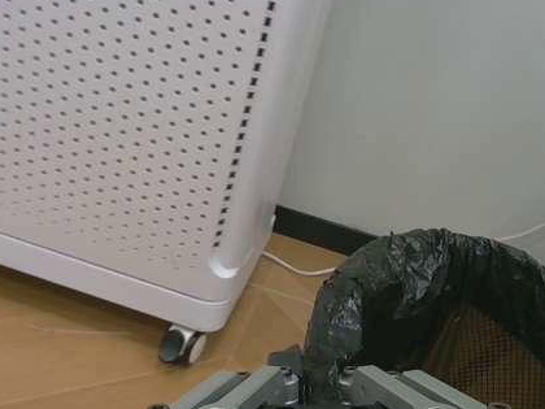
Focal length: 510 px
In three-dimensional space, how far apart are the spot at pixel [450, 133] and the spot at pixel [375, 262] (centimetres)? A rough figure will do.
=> 78 cm.
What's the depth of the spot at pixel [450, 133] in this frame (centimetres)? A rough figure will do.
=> 95 cm.
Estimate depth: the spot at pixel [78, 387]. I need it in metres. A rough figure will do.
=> 0.56 m.
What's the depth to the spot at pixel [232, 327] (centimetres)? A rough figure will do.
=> 73 cm.
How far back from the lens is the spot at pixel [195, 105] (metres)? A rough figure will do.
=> 0.52 m.
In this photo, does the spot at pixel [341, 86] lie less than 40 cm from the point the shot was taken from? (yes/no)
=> No.
